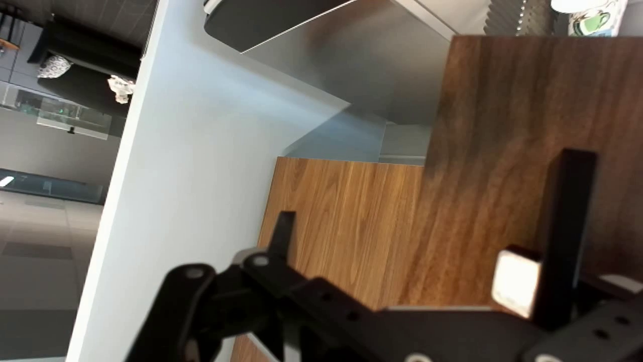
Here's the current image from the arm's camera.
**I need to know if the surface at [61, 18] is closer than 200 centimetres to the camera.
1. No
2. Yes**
1

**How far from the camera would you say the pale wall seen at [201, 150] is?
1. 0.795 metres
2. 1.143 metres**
1

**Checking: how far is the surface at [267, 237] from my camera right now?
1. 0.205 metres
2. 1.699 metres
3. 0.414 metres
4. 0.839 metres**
4

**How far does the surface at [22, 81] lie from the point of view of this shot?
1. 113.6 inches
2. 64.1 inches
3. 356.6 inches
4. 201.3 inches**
4

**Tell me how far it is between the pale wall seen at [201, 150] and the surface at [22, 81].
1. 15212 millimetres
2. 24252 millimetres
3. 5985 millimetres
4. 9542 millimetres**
3

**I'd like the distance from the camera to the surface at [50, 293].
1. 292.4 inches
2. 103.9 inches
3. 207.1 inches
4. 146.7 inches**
2

